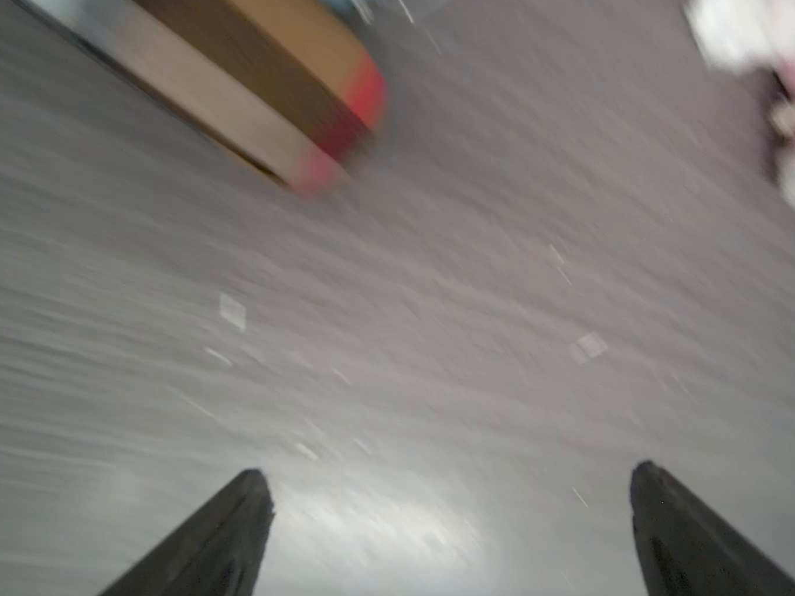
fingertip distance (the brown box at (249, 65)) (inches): 5.4
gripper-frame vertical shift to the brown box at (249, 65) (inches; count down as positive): -3.4
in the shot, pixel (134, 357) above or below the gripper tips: above
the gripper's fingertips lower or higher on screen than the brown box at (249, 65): lower
